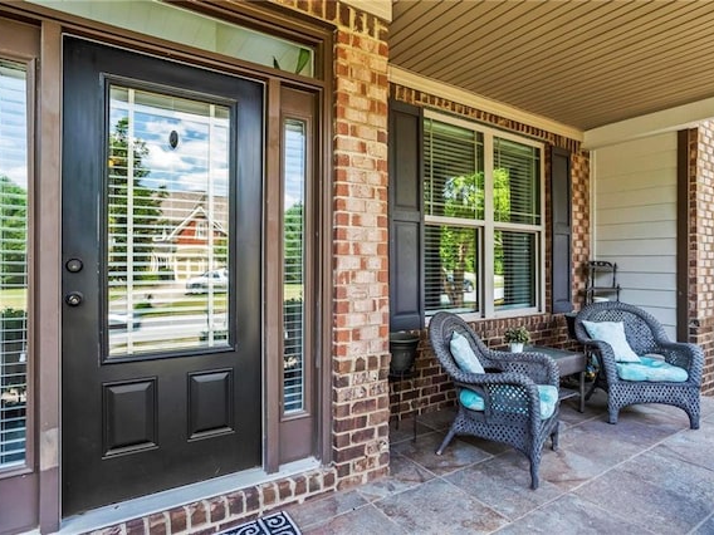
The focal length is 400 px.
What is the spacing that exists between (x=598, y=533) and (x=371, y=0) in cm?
300

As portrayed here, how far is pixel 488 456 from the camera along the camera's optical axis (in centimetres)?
273

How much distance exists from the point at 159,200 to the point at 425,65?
246 centimetres

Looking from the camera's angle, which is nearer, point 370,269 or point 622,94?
point 370,269

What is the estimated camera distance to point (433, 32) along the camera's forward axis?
2.85 m

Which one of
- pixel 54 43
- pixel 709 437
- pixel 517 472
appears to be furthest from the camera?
pixel 709 437

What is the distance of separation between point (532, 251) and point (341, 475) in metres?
3.40

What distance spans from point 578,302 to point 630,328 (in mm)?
1099

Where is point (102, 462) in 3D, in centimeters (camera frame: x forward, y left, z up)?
(178, 115, -88)

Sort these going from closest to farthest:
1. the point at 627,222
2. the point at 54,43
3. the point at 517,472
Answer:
the point at 54,43 < the point at 517,472 < the point at 627,222

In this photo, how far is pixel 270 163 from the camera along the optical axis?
2.15 m

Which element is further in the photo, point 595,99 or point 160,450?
point 595,99

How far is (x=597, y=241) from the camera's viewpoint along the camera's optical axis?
16.8ft

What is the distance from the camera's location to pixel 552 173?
456 centimetres

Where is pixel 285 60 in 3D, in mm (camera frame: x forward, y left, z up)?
(2259, 402, 1163)

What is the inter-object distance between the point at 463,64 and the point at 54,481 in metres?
3.70

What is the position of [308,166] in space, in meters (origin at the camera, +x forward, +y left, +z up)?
(2.29, 0.28, 0.58)

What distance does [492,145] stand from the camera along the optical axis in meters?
4.13

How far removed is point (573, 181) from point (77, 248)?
16.8ft

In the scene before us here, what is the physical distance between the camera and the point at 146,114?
1900mm

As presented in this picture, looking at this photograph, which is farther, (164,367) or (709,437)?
(709,437)

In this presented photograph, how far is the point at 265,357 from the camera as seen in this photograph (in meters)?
2.15

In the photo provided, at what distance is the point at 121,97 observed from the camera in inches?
72.3
